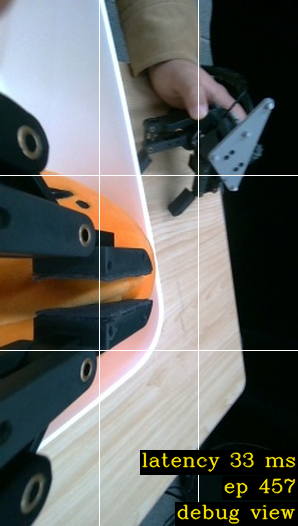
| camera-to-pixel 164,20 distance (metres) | 0.285 |
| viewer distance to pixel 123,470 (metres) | 0.353 |
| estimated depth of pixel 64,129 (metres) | 0.189 |
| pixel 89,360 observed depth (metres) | 0.071 |
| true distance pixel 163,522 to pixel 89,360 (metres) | 1.847 |
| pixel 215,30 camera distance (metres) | 1.143 |
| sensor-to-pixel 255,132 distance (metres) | 0.259 |
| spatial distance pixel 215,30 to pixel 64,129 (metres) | 1.354 |
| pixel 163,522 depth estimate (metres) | 1.373 |
